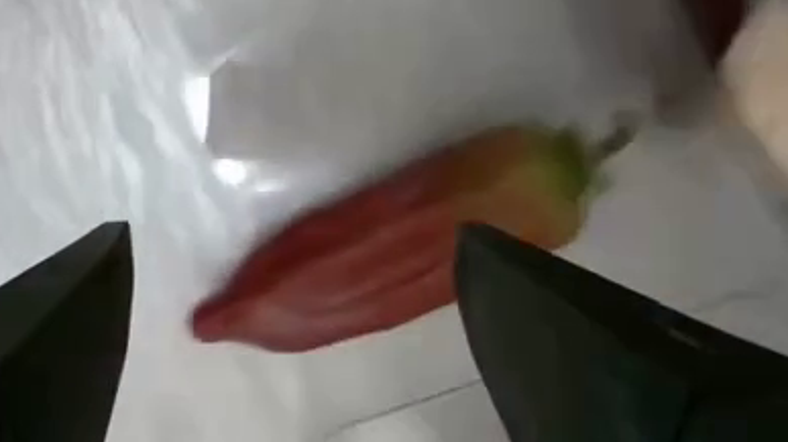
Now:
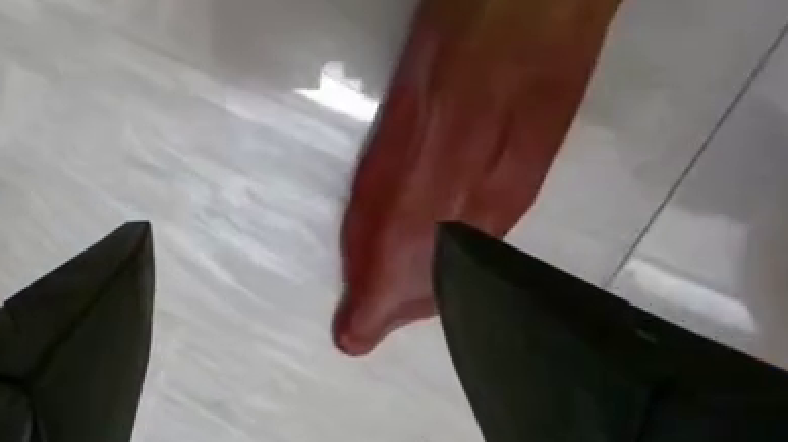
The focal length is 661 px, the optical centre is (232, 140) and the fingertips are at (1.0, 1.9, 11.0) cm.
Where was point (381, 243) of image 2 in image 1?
[275, 282]
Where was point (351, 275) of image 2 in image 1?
[232, 287]
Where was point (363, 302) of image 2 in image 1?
[225, 311]
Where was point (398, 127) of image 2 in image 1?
[356, 217]
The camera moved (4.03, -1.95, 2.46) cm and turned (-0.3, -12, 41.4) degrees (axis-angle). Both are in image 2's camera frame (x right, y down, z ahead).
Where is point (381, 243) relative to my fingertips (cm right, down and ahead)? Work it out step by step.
Same point in image 1: (275, 282)
Lens distortion: small
Without the rotation = (275, 282) rotated by (0.3, 12, -41.4) degrees = (494, 169)
Shift in x = 494 − 381 = 113 px
Pixels from centre = 494 − 232 = 262 px
Depth = (focal length × move right − pixels from centre × move ahead) / shift = (661 × 4.03 − 262 × 2.46) / 113 = (2663.83 − 644.52) / 113 = 2019.31 / 113 = 17.9 cm
Right of the camera = (x − centre x) × depth / focal length = (381 − 232) × 17.9 / 661 = 4.0 cm
Down from the camera = (y − centre y) × depth / focal length = (243 − 140) × 17.9 / 661 = 2.8 cm
Offset = (right, down, depth) − fingertips = (4.0, 2.8, 17.9) − (1.0, 1.9, 11.0) = (3.0, 0.9, 6.9) cm
Would closing now pinch that exact spot? no
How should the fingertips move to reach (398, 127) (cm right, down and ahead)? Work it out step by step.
Same point in image 1: (356, 217)
Lens distortion: small
Without the rotation = (356, 217) rotated by (0.3, 12, -41.4) degrees = (516, 61)
Shift in x = 516 − 398 = 118 px
Pixels from centre = 516 − 232 = 284 px
Depth = (focal length × move right − pixels from centre × move ahead) / shift = (661 × 4.03 − 284 × 2.46) / 118 = (2663.83 − 698.64) / 118 = 1965.19 / 118 = 16.7 cm
Right of the camera = (x − centre x) × depth / focal length = (398 − 232) × 16.7 / 661 = 4.2 cm
Down from the camera = (y − centre y) × depth / focal length = (127 − 140) × 16.7 / 661 = -0.3 cm
Offset = (right, down, depth) − fingertips = (4.2, -0.3, 16.7) − (1.0, 1.9, 11.0) = (3.2, -2.2, 5.7) cm
Would closing now pinch that exact spot? no
